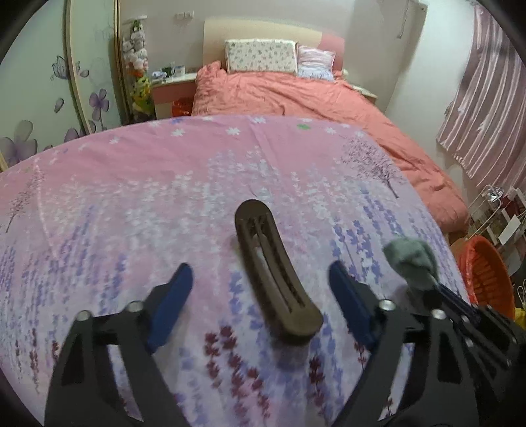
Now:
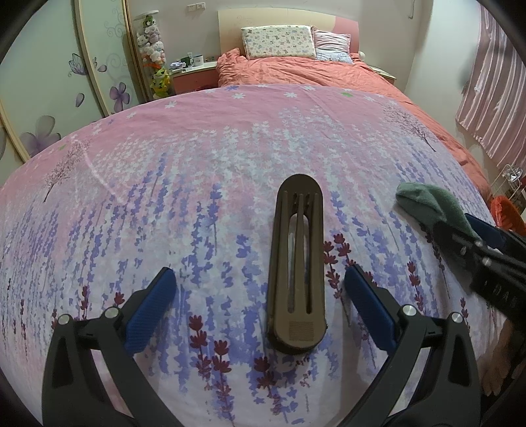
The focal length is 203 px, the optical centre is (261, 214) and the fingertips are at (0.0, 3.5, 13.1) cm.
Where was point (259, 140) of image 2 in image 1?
[175, 198]
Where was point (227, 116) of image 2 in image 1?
[156, 162]
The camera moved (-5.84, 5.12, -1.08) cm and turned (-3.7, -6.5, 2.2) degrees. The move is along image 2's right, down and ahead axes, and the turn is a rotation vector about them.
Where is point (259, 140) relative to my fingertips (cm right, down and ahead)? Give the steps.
Same point in image 1: (175, 198)
Lens distortion: too large to triangulate
Depth by eye: about 19.2 cm
Right of the camera: about -0.2 cm
Down from the camera: about -7.4 cm
From the fingertips = (right, down, depth) - fingertips = (-0.2, -7.4, 19.2) - (0.0, 3.5, 13.1) = (-0.2, -10.9, 6.1) cm
Is that point where the fingertips would close? no
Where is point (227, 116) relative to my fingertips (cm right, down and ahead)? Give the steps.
Same point in image 1: (156, 162)
Lens distortion: too large to triangulate
Depth by eye: about 22.6 cm
Right of the camera: about -4.3 cm
Down from the camera: about -12.1 cm
From the fingertips = (right, down, depth) - fingertips = (-4.3, -12.1, 22.6) - (0.0, 3.5, 13.1) = (-4.3, -15.6, 9.5) cm
Is that point where the fingertips would close? no
